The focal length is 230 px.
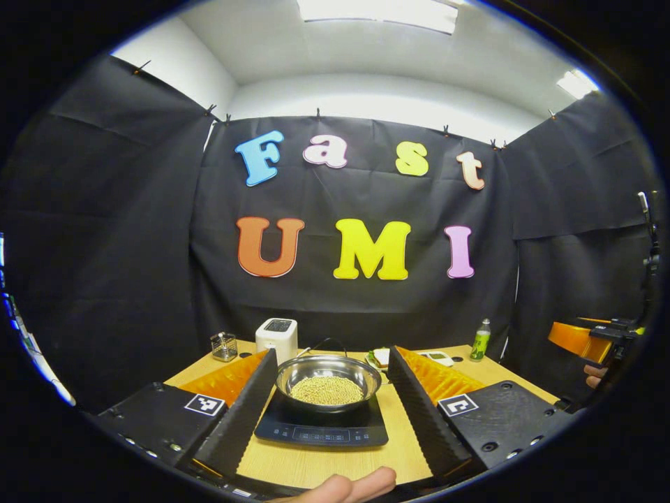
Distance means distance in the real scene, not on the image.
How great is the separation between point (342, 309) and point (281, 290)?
0.276 m

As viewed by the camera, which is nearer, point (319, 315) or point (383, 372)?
point (383, 372)

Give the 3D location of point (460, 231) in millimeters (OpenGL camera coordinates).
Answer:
(595, 109, -939)

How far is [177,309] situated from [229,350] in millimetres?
351

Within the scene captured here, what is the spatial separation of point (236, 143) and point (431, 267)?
1208 millimetres

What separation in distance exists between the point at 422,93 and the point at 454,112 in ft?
1.075

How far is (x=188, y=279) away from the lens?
33.10 inches

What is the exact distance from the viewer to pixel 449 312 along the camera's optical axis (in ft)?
2.938

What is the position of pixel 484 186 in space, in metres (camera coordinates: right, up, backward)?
(0.804, 0.399, -0.959)

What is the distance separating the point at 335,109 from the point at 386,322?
4.767ft

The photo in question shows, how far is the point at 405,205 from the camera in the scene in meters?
0.970

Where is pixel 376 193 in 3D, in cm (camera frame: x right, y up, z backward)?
(18.9, 29.9, -97.6)

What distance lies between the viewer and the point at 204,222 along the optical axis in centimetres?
91.3

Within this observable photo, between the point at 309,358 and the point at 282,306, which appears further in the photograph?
the point at 282,306

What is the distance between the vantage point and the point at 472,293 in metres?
0.899

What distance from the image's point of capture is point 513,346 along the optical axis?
773mm

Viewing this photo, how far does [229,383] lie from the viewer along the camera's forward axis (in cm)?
8.8

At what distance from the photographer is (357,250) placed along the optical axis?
95.0 centimetres

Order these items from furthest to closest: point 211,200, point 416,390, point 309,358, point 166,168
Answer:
point 211,200 > point 166,168 > point 309,358 > point 416,390

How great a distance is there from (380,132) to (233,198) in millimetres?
846

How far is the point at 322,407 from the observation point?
33.3 centimetres

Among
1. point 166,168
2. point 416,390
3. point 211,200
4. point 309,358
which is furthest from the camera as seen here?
point 211,200
